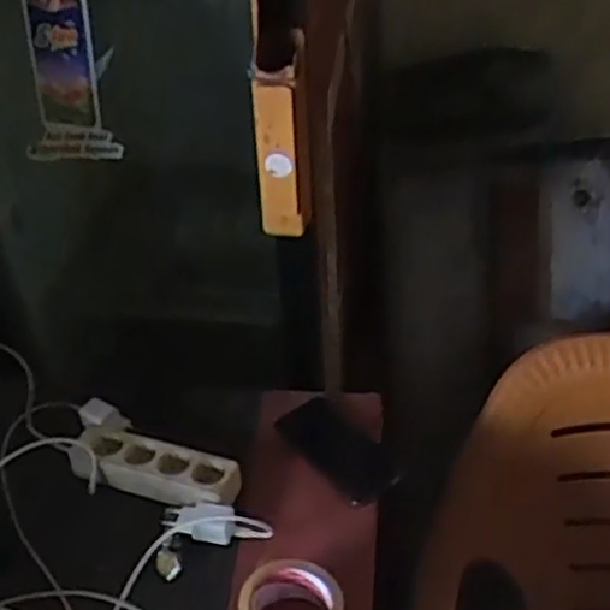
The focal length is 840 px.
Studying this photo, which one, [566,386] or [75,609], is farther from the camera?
[566,386]

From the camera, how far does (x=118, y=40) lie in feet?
3.644

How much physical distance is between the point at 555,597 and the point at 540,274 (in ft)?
2.139

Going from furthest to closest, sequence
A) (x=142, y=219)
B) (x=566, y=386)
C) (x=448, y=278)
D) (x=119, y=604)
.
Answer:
(x=448, y=278), (x=142, y=219), (x=566, y=386), (x=119, y=604)

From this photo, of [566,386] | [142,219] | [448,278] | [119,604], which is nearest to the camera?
[119,604]

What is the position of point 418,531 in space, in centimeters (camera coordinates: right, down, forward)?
(15.0, 30.0, 111.2)

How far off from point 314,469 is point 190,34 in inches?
21.30

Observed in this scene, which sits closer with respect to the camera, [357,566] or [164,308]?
[357,566]

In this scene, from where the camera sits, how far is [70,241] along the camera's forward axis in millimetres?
1203

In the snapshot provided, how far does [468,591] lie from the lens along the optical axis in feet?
3.685

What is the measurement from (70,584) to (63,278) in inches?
20.53

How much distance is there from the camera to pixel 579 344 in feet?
3.602

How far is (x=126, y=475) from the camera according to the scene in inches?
36.45

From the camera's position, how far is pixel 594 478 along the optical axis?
1.121 metres

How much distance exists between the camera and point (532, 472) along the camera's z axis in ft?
3.662

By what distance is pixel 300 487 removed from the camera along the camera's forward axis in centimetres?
92.8

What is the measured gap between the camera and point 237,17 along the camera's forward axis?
94.1 centimetres

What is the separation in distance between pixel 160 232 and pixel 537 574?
71.9 cm

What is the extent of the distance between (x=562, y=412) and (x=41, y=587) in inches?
26.63

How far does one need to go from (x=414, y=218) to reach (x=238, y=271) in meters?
0.383

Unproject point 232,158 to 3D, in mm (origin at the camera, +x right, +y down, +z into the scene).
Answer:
(-109, -221, 1273)

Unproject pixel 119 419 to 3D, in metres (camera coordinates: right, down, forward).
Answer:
(-0.220, 0.136, 0.987)

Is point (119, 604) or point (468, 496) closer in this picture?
point (119, 604)
